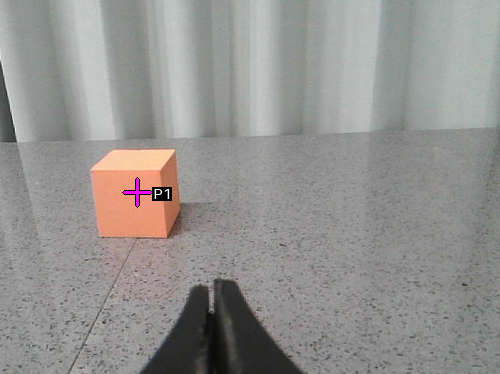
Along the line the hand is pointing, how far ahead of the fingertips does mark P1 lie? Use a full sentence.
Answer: In the pointing direction, the distance still to close between the jaws and mark P1 is 0.255m.
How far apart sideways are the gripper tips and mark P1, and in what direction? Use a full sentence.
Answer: The lateral move that lines the hand up with mark P1 is 0.063m to the left.
